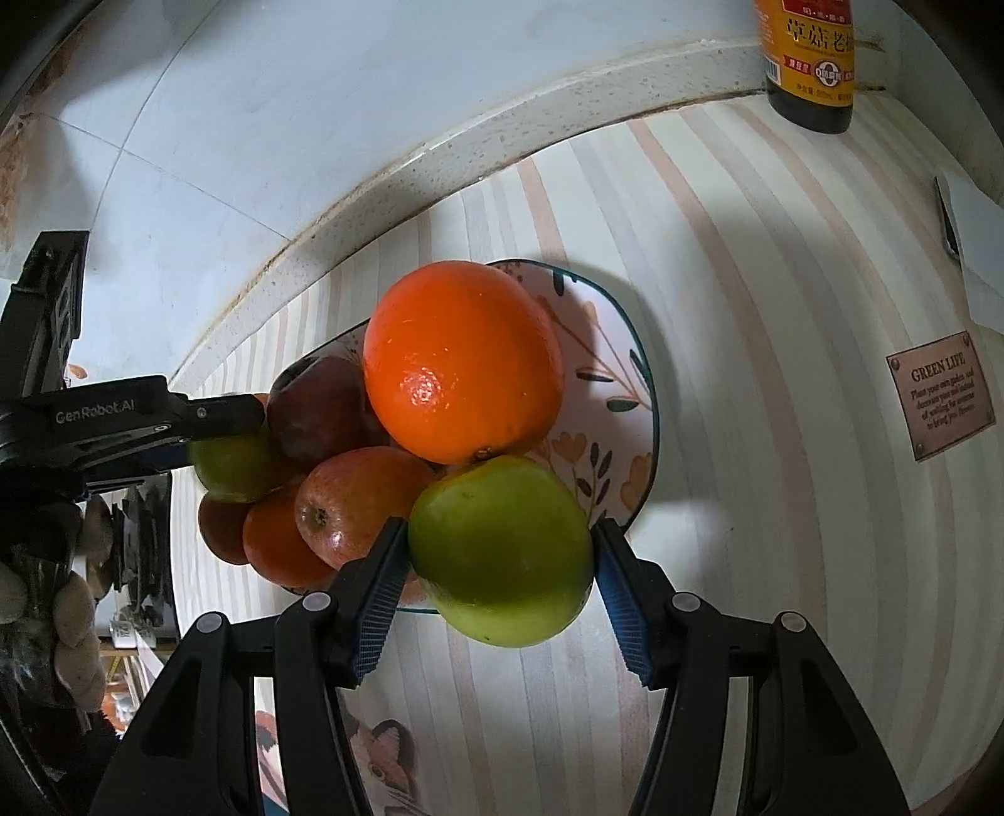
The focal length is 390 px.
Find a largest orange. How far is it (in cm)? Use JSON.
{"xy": [462, 355], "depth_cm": 11.6}
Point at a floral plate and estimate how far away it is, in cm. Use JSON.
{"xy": [601, 445], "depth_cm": 15.1}
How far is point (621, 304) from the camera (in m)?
0.172
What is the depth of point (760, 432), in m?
0.133
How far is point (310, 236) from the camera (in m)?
0.260
